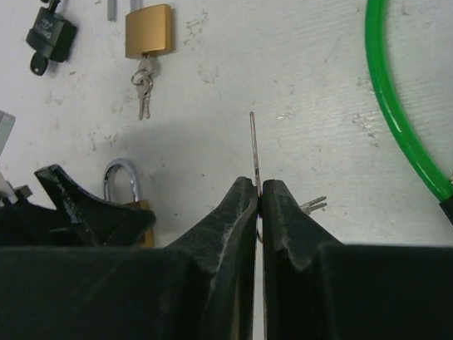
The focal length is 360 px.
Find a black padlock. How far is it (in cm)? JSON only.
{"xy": [52, 32], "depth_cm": 41.7}
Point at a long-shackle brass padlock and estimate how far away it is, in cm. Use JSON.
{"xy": [148, 20], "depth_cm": 35.3}
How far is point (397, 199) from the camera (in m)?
0.256
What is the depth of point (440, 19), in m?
0.243
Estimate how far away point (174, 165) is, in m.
0.356
